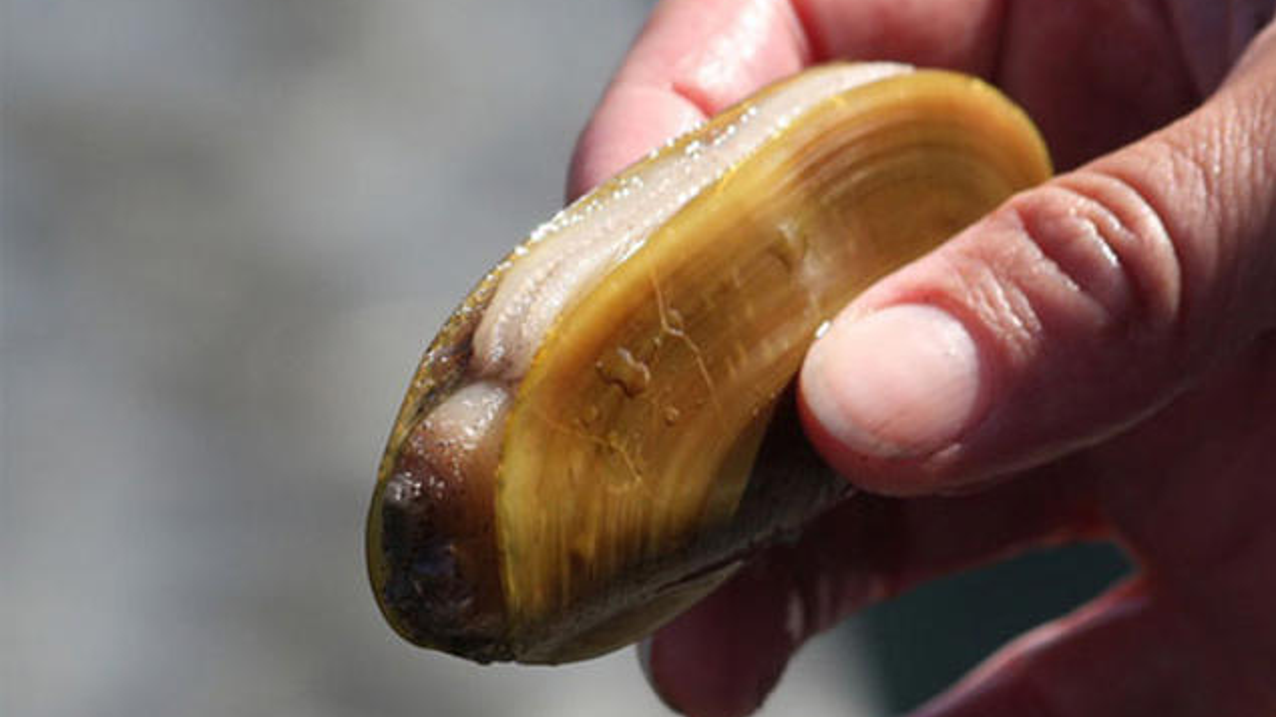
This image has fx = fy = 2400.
| the razor clam @ (664, 360) camera depth | 213 mm |
| the surface at (1202, 324) distance from lens | 229 mm |
| depth at the surface at (527, 468) | 203 mm |
| the surface at (469, 535) camera range | 201 mm |
| depth reading for the surface at (714, 456) | 220 mm |
